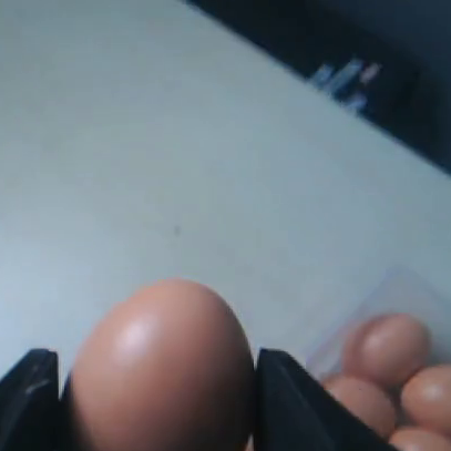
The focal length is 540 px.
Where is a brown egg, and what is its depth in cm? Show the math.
Pixel: (160, 392)
Endpoints: (64, 398), (252, 415)
Span in the image = √((252 - 64)² + (415 - 398)²) = 189 px
Physical span ≈ 3.8 cm
Distance from the camera = focal length × physical span / span in the image = 540 × 3.8 / 189 = 10.9 cm
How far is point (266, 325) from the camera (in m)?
0.407
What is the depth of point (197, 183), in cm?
47.7
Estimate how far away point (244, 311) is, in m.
0.414
